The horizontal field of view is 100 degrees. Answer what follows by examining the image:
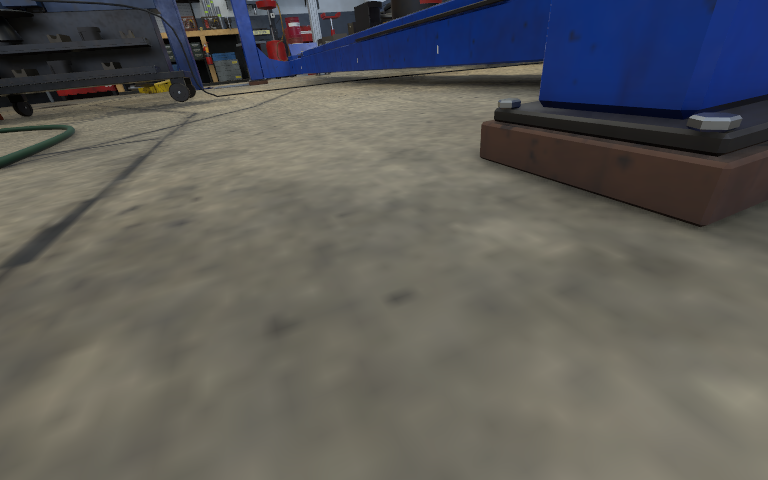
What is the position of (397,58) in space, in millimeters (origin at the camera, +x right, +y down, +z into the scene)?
(71, -955, 1701)

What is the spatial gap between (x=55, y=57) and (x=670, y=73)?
3.073m

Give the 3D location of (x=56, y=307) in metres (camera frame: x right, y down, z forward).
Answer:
(-0.211, 0.043, 0.208)

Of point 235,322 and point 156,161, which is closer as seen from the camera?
point 235,322

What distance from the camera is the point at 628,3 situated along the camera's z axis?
25.4 centimetres

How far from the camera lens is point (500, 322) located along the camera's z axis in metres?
0.162

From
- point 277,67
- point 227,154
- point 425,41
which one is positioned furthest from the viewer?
point 277,67

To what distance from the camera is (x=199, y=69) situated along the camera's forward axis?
7.775 meters

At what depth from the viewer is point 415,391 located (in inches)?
5.22

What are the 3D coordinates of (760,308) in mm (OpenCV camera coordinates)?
(180, 33, 155)

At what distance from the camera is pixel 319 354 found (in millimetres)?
154

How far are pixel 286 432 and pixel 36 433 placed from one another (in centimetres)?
10.5

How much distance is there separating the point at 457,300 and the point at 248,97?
7.453ft

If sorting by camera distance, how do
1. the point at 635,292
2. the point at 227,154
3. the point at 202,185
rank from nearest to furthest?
1. the point at 635,292
2. the point at 202,185
3. the point at 227,154

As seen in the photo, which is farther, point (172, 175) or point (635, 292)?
point (172, 175)

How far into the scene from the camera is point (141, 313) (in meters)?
0.194

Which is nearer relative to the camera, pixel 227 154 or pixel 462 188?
pixel 462 188

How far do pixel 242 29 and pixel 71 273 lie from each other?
501.3 centimetres

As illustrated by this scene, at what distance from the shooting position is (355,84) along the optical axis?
2269 millimetres

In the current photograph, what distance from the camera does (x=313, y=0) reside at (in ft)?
19.562

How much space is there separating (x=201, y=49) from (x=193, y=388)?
29.740ft

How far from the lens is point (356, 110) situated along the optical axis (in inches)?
38.10

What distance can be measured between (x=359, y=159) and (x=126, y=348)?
35.6 centimetres
